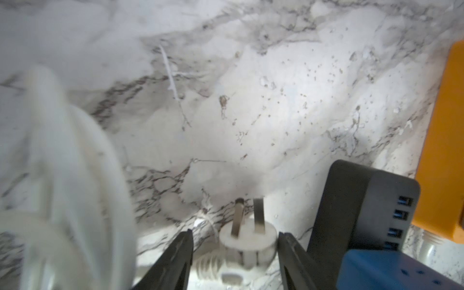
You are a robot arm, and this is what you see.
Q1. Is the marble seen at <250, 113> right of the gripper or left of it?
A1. I'd say right.

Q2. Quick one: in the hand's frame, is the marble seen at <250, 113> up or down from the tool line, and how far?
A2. Move the gripper 5.7 centimetres up.

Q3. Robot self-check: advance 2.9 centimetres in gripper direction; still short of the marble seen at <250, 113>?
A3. Yep.

